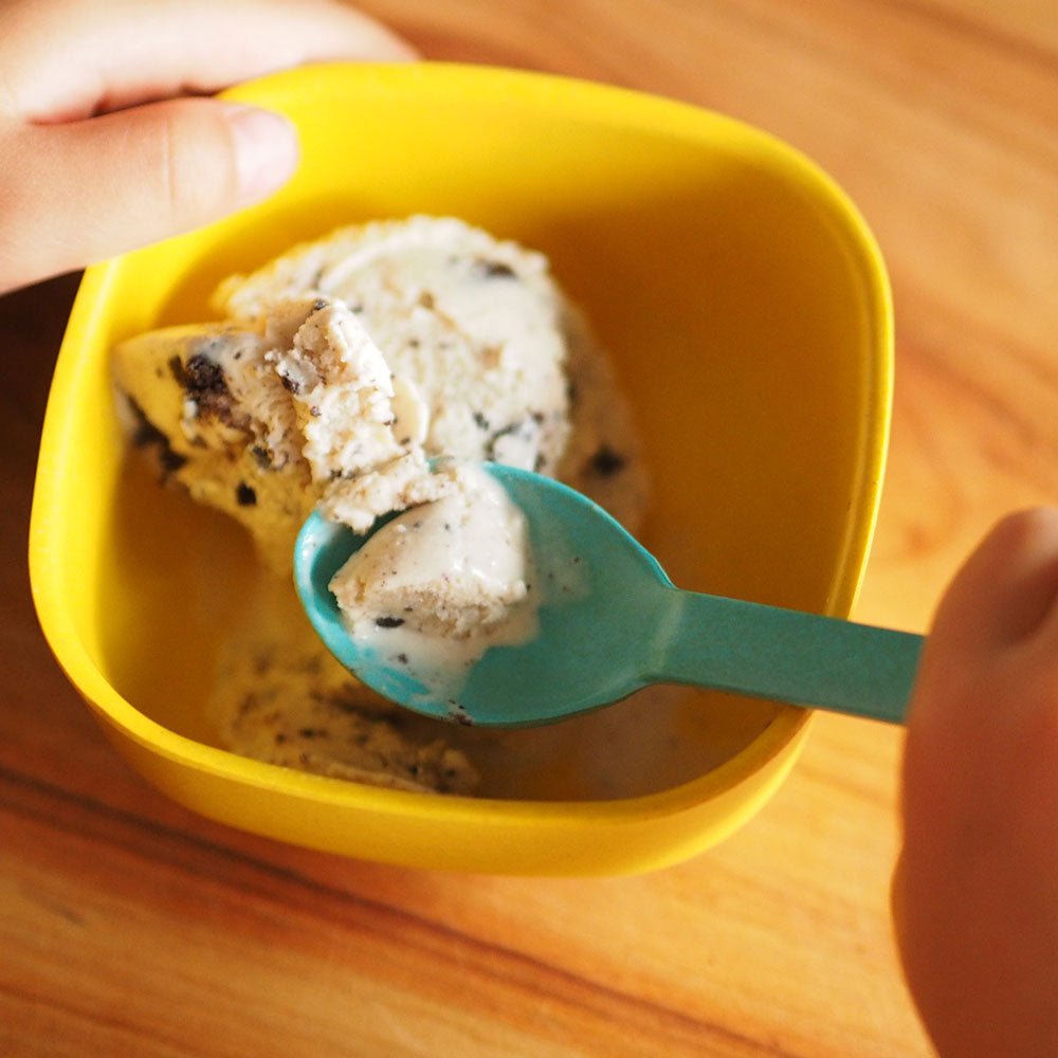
From the viewpoint of this photo, the spot at (535,207) is 9.6 inches away.
The depth of the teal spoon at (620,628) is 8.1 inches.
The range from the camera to the spot at (631,231) is 9.6 inches.
Of the spot at (999,590) and the spot at (412,752), the one in front from the camera's view is the spot at (999,590).
